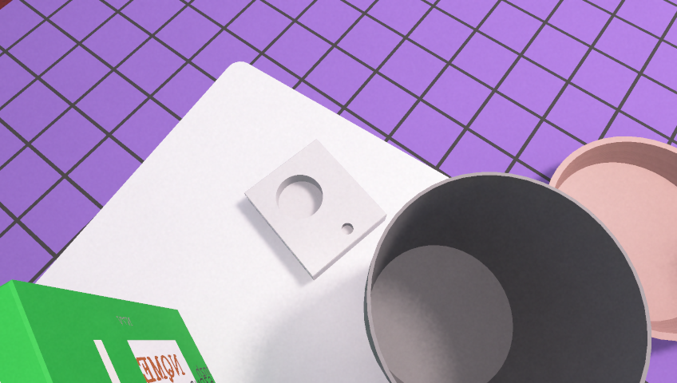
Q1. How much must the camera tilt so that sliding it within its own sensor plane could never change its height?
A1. 20°

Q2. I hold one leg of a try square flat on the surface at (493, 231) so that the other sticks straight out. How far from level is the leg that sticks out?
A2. 4°

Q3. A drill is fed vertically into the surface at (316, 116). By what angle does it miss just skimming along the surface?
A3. 90°

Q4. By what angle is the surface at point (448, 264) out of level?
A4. 0°

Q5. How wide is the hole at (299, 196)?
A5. 1 inch

